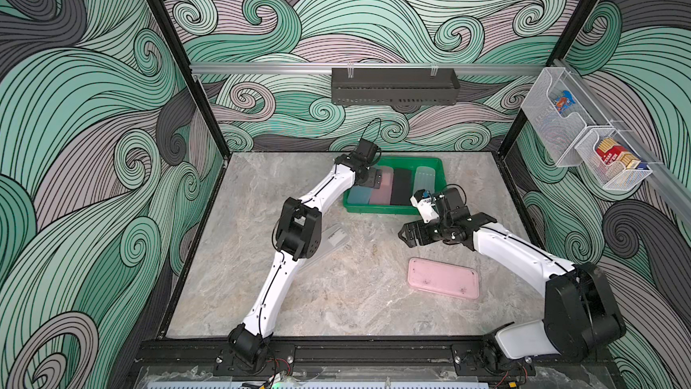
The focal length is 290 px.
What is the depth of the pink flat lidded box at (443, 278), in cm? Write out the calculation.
Edge pixels: (406, 271), (480, 285)
True size ≈ 21.4 cm
Apparent size = √((480 − 406)² + (285 − 271)²) = 75 px
Depth = focal length × true size / apparent size = 290 × 21.4 / 75 = 82.7 cm
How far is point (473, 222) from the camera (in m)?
0.64
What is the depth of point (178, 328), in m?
0.80
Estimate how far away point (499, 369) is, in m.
0.67
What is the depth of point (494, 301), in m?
0.85
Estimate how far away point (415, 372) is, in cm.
73.4
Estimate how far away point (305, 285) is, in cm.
88.0
